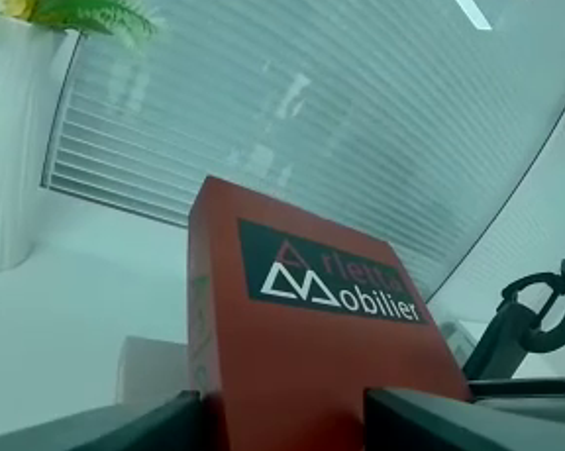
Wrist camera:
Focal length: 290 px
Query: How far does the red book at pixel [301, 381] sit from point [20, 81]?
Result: Approx. 28.4 centimetres
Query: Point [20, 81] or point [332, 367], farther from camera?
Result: Point [20, 81]
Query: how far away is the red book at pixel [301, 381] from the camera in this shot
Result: Approx. 9.3 centimetres
